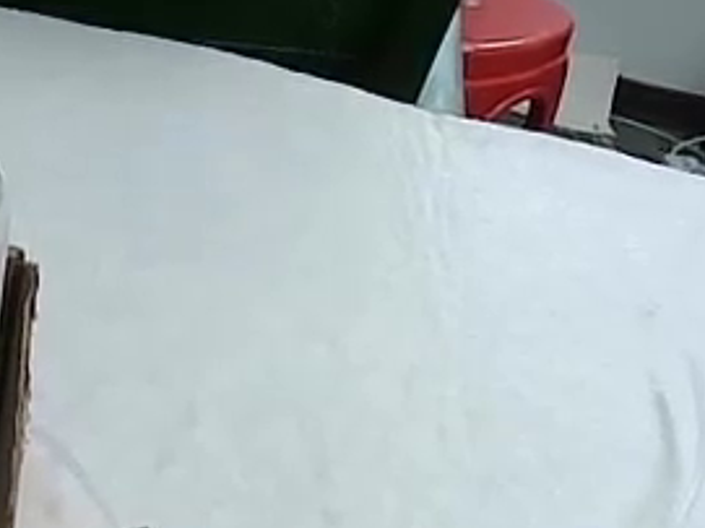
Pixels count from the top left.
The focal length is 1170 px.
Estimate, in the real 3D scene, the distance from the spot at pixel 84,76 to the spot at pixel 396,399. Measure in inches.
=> 6.4 inches
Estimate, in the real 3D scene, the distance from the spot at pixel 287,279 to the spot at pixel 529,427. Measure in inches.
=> 3.1 inches
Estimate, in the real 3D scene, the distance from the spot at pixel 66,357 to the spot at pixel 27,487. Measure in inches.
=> 1.8 inches
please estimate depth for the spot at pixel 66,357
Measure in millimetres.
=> 286 millimetres
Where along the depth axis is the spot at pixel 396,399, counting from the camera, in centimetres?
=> 30.7 centimetres
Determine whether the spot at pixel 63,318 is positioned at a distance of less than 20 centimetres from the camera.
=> nope
